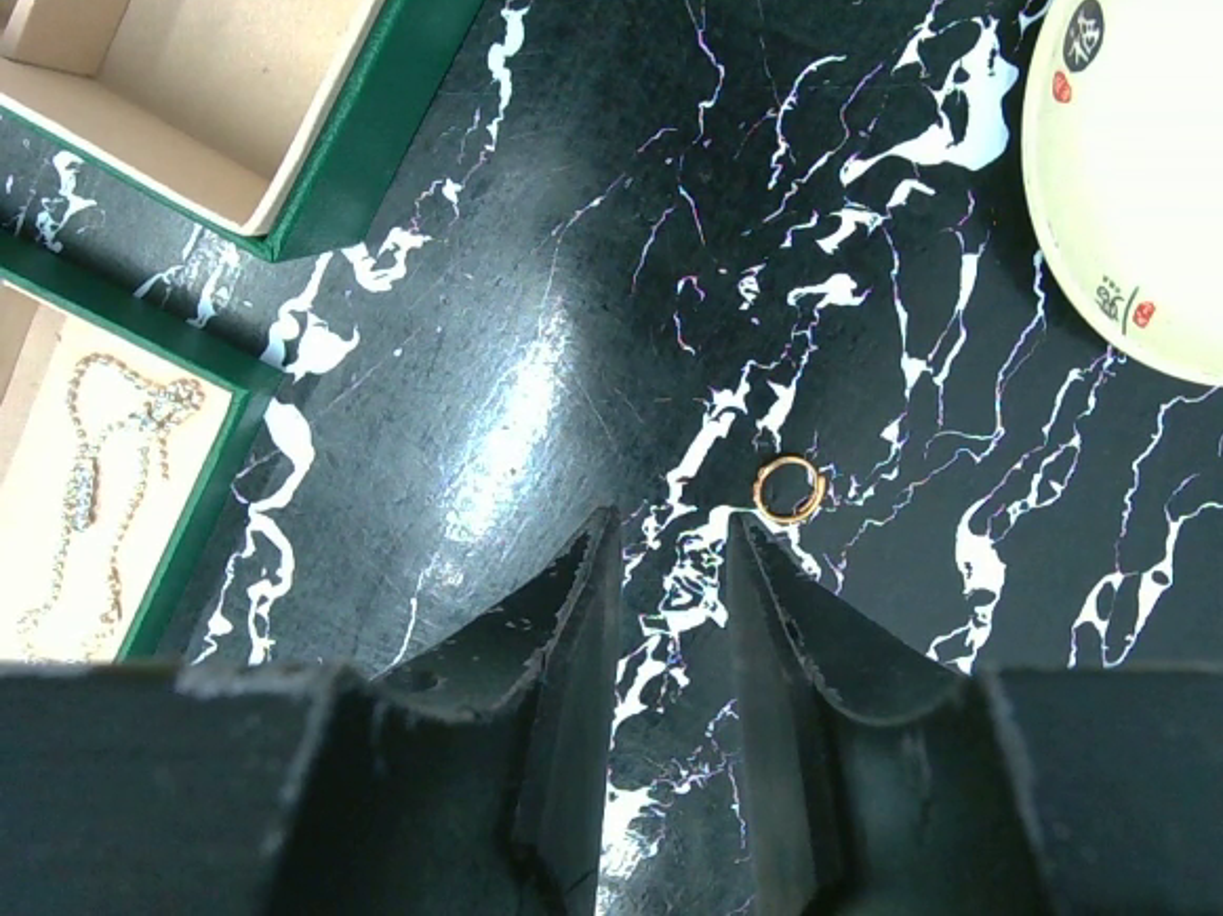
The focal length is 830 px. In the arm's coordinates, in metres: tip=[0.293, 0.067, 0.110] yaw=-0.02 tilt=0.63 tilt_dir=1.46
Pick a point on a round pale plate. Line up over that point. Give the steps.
Round pale plate: pixel (1186, 95)
Where the gripper would land: (654, 403)
Gap right in the picture: about 0.151 m
Gap up in the picture: about 0.086 m
Picture right, in the arm's axes = (cos(yaw), sin(yaw)) = (cos(-0.02), sin(-0.02)) = (1.000, -0.020)
Picture up, in the arm's axes = (-sin(yaw), cos(yaw)) = (0.020, 1.000)
Move = gap right * picture right + gap up * picture up = 0.151 * (1.000, -0.020) + 0.086 * (0.020, 1.000) = (0.153, 0.083) m
New position = tip + move = (0.293, 0.067) + (0.153, 0.083) = (0.446, 0.150) m
Length of the move = sqrt(0.153^2 + 0.083^2) = 0.174 m
Lined up to begin with (within 0.02 m)? 0.174 >= 0.02, so no
